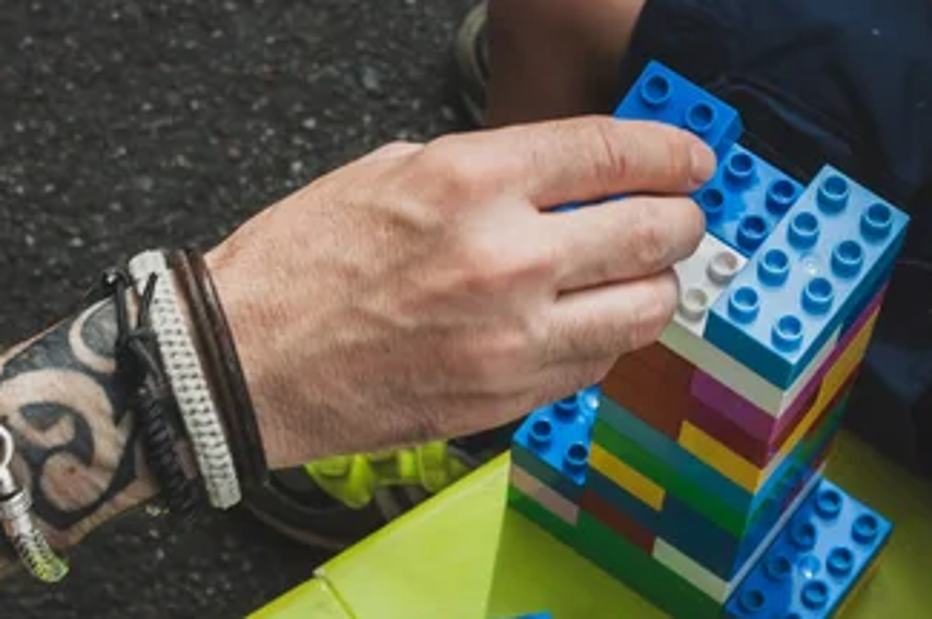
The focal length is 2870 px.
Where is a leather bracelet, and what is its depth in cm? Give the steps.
Location: (222, 365)
Edge pixels: (187, 250), (259, 482)
Size in pixels = √((259 - 187)² + (482 - 250)²) = 243 px
Real size ≈ 6.4 cm
Depth = focal length × real size / size in pixels = 2870 × 6.4 / 243 = 75.6 cm
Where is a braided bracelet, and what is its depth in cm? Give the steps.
Location: (187, 382)
Edge pixels: (144, 250), (230, 505)
Size in pixels = √((230 - 144)² + (505 - 250)²) = 269 px
Real size ≈ 7.1 cm
Depth = focal length × real size / size in pixels = 2870 × 7.1 / 269 = 75.8 cm
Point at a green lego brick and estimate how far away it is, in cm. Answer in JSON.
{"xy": [652, 583], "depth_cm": 86.9}
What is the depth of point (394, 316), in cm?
75.0
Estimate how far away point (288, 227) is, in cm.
76.6
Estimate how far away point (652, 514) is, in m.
0.839
